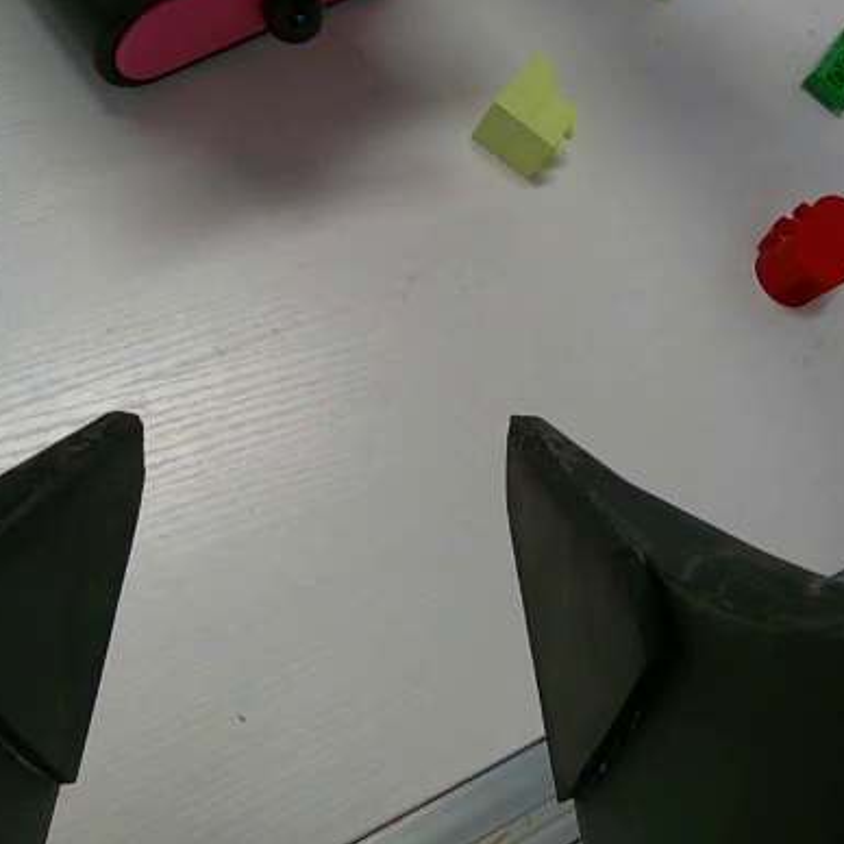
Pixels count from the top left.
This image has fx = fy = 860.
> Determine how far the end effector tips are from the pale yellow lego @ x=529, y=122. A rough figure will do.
about 325mm
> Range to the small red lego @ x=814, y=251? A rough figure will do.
about 452mm
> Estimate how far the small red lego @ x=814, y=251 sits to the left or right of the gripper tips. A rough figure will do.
right 251mm
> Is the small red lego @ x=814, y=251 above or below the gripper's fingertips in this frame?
above
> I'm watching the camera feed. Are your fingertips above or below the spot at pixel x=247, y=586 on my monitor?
above
